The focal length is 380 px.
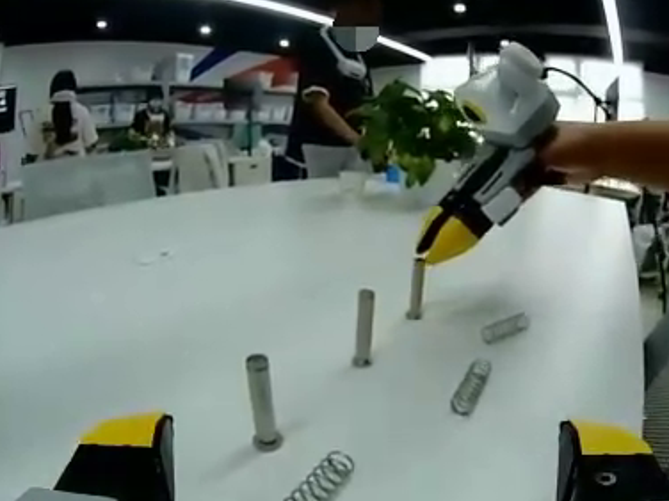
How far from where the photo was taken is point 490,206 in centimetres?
28.4

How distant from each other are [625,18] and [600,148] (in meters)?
4.394

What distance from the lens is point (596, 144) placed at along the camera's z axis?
25.2 cm

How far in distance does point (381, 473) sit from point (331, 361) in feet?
0.379

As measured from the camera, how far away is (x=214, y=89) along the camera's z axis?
4.534 meters

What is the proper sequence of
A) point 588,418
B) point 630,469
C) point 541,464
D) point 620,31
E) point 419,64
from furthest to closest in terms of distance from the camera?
point 419,64
point 620,31
point 588,418
point 541,464
point 630,469

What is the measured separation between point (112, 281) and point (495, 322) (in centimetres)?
44.5

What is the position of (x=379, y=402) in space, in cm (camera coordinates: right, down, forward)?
(2.8, 10.0, 23.2)

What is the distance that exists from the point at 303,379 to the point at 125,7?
5123 millimetres

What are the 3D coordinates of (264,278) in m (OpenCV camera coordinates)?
(-0.086, 0.033, 0.453)

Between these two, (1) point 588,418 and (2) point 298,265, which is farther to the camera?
(2) point 298,265

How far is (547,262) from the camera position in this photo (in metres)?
0.523

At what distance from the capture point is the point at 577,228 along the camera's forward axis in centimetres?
78.2

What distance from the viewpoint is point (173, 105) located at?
424.0cm

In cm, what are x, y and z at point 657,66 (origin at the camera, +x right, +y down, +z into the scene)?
(395.8, -236.5, 297.4)

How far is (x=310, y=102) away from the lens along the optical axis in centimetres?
146.1

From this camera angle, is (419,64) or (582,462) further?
(419,64)

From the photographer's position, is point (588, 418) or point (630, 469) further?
point (588, 418)

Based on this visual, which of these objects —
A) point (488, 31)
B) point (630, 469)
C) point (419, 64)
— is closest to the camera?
point (630, 469)

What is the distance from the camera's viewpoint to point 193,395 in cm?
23.2

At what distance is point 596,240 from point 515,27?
452.3 centimetres

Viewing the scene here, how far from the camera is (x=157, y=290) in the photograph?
0.403 m

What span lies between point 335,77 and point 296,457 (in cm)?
147.3
